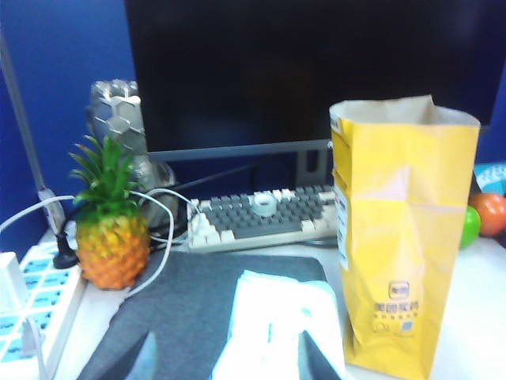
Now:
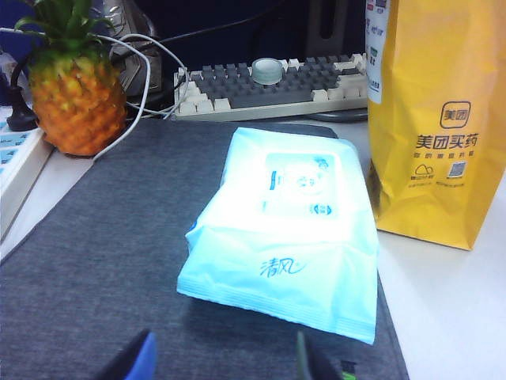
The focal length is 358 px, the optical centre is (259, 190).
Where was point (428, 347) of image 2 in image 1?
out of view
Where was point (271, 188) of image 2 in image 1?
[268, 341]
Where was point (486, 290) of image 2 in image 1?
out of view
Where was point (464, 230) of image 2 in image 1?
[420, 368]
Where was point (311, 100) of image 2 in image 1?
[300, 229]
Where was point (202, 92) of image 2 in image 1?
[210, 224]
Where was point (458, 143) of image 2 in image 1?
[405, 309]
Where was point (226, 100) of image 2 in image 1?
[230, 231]
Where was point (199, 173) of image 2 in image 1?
[210, 311]
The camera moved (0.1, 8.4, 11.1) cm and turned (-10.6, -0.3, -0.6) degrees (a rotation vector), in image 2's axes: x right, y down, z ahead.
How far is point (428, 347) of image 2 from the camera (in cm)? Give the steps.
Match in image 1: out of view, so can't triangulate
Depth ≈ 23.5 cm
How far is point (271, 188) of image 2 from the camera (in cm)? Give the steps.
Match in image 1: (268, 341)
Lens distortion: small
Corrected for the turn = (268, 341) rotated by (10.6, 0.3, 0.6) degrees = (268, 268)
Parallax in y = 268 − 188 = 80 px
Pixels from centre = 268 − 190 = 78 px
Depth = (focal length × move down − pixels from centre × move ahead) ÷ parallax = (358 × 8.4 − 78 × 11.1) ÷ 80 = (3007.2 − 865.8) ÷ 80 = 2141.4 ÷ 80 = 26.8 cm
